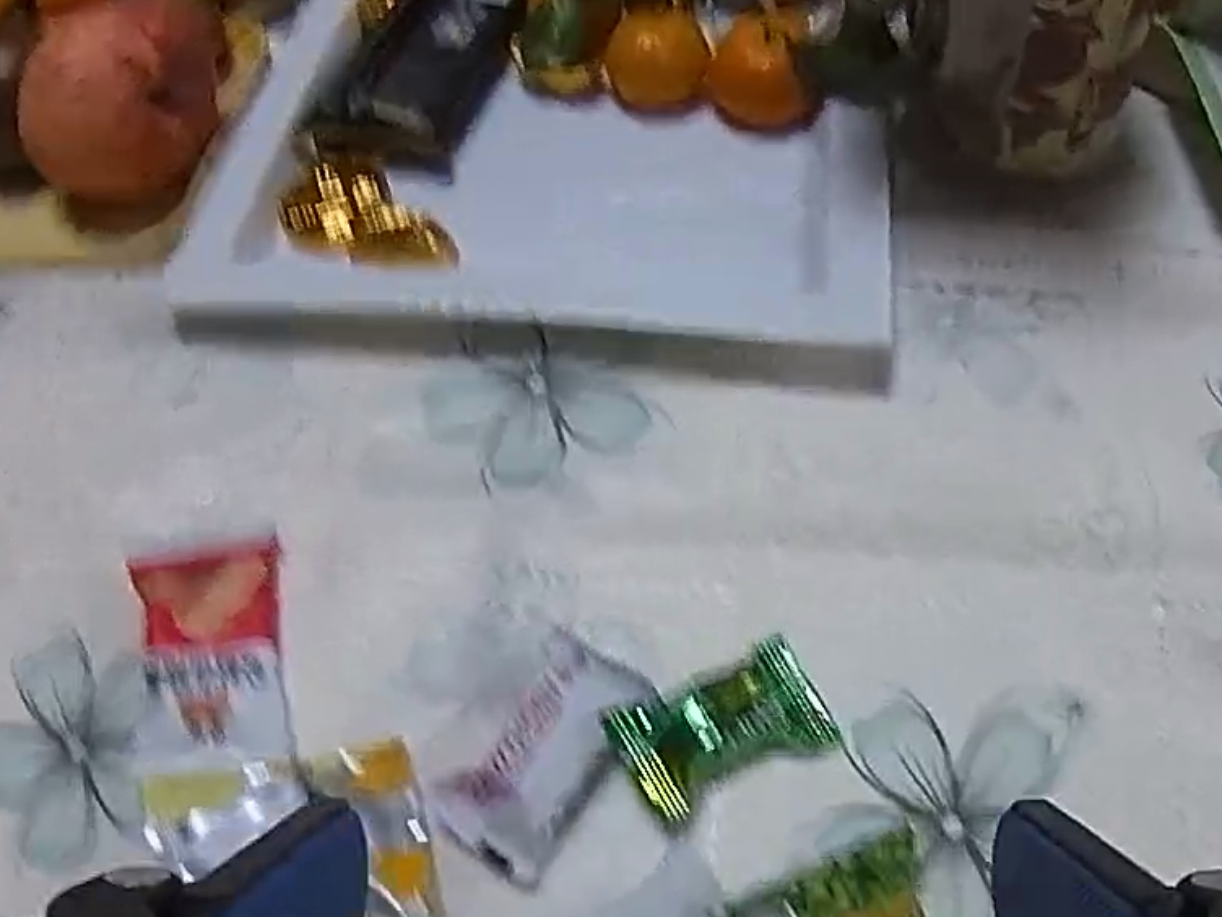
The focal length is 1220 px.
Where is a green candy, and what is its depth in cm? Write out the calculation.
Position in the image: (699, 734)
Edges: (633, 774), (812, 684)
Span in pixels = sqrt((812 - 633)^2 + (774 - 684)^2) = 200 px
Real span ≈ 5.5 cm
Distance from the camera = focal length * real span / span in pixels = 1220 * 5.5 / 200 = 33.5 cm
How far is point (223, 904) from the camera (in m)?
0.100
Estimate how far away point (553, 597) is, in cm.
34.9
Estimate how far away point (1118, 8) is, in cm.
35.3
